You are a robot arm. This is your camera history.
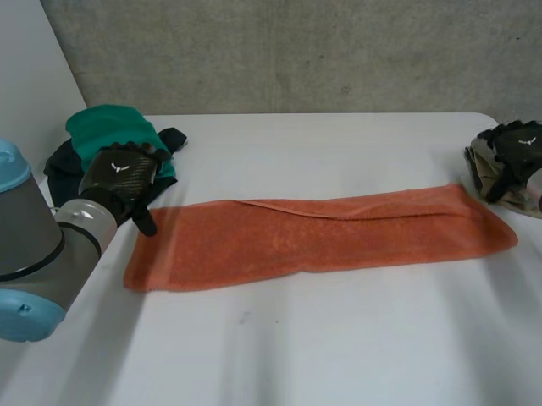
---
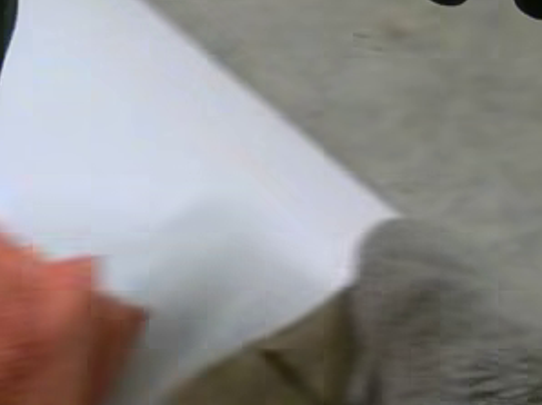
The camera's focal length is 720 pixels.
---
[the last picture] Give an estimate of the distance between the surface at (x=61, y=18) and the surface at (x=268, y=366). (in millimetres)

Straight line: 310 mm.

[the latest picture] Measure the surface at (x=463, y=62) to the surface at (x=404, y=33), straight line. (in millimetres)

Looks like 49 mm.

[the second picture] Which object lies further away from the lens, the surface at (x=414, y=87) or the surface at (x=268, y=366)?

The surface at (x=414, y=87) is the more distant one.

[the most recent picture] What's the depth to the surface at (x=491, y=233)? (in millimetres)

The surface at (x=491, y=233) sits about 567 mm away.

